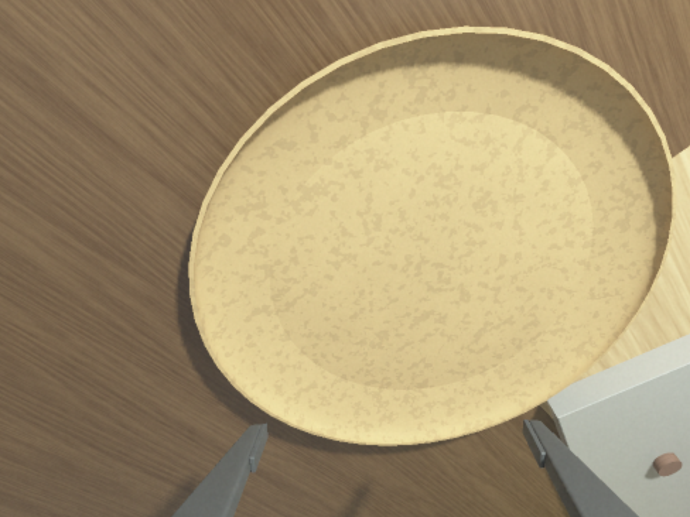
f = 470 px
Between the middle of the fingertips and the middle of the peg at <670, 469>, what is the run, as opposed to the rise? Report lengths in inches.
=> 9.1 inches
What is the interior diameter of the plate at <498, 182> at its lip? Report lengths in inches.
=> 7.7 inches
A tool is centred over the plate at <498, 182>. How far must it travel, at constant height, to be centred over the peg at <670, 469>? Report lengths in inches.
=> 8.4 inches
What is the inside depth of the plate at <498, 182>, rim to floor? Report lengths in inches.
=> 0.5 inches
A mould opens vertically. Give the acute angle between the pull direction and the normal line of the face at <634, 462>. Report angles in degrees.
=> 0 deg
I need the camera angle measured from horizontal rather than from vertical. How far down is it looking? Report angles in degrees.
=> 57 deg
